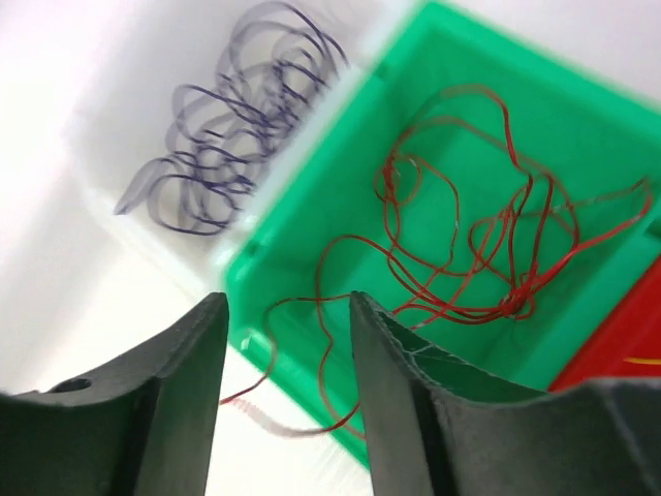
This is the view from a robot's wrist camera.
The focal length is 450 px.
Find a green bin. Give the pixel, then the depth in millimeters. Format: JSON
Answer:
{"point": [609, 124], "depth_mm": 164}
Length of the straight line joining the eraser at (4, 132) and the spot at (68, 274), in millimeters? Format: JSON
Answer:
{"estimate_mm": null}
